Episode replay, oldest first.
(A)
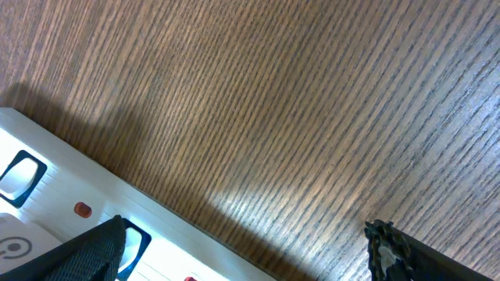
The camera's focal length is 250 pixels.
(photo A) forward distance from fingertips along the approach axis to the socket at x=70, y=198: 0.5 inches.
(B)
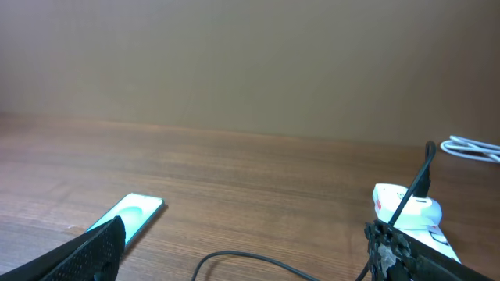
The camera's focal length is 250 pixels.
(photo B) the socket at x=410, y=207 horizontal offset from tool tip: 7.8 inches to the right.
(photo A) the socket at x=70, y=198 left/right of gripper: Left.
